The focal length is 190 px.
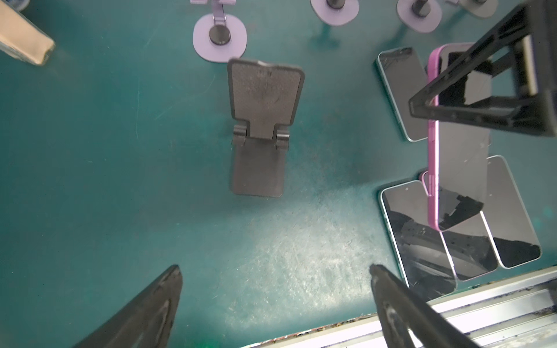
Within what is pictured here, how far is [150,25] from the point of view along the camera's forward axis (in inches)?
12.01

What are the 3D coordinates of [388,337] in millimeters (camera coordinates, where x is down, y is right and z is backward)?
(68, 49, -84)

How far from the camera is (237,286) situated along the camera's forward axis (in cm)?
25.0

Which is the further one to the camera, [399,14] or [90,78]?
[399,14]

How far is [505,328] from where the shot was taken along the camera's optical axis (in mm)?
270

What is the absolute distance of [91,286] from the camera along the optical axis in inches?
9.29

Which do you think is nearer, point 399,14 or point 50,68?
point 50,68

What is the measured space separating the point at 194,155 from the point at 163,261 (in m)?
0.134

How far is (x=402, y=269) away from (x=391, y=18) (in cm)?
38.9

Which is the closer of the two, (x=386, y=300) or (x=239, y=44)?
(x=386, y=300)

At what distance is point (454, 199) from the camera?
0.171m

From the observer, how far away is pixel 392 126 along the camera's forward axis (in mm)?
310

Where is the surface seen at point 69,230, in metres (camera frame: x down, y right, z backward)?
(0.076, -0.257, -0.244)

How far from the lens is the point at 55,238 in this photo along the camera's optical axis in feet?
0.792

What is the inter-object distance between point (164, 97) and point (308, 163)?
9.05 inches

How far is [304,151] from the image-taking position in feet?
0.951

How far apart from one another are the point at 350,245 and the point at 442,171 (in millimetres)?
151
